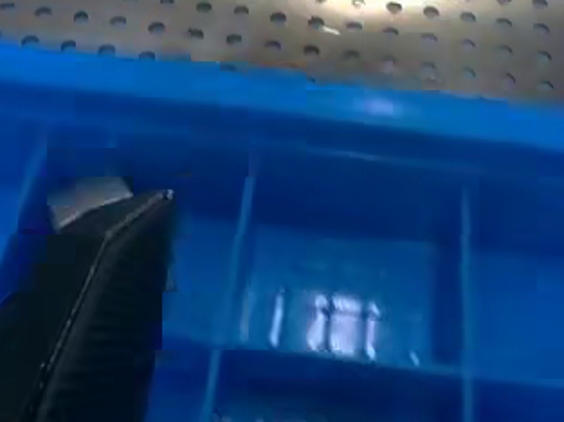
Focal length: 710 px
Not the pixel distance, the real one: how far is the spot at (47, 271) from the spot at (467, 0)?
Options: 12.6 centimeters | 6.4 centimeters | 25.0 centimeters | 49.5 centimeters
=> 25.0 centimeters
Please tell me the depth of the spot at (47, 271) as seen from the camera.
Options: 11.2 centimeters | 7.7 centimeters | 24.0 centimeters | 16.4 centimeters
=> 7.7 centimeters
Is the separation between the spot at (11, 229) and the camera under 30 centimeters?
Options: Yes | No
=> Yes
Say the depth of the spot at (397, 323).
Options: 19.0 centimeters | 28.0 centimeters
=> 19.0 centimeters
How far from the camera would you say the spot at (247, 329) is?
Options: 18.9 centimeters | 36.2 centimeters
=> 18.9 centimeters
